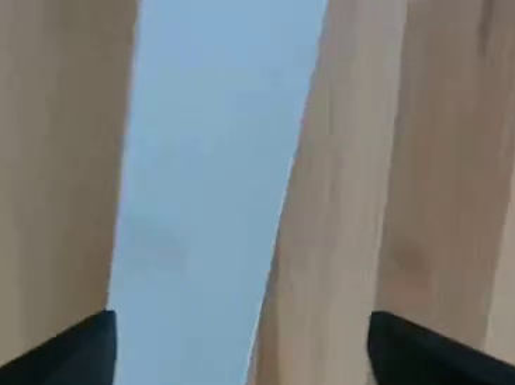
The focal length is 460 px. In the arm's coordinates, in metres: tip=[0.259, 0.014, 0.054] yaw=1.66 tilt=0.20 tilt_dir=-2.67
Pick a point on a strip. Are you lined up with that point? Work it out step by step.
Strip: at (203, 211)
Spot straight below the gripper: (243, 271)
Gap right in the picture ≈ -0.015 m
Gap up in the picture ≈ 0.022 m
Picture right, in the arm's axes = (cos(yaw), sin(yaw)) = (cos(1.66), sin(1.66)) = (-0.089, 0.996)
Picture up, in the arm's axes = (-sin(yaw), cos(yaw)) = (-0.996, -0.089)
Move = gap right · picture right + gap up · picture up = -0.015 · (-0.089, 0.996) + 0.022 · (-0.996, -0.089) = (-0.021, -0.017) m
Goal = tip + move = (0.259, 0.014) + (-0.021, -0.017) = (0.238, -0.003) m
Distance to move = √((-0.021)² + (-0.017)²) = 0.027 m
Lined up (within 0.02 m)? 0.027 ≥ 0.02, so no
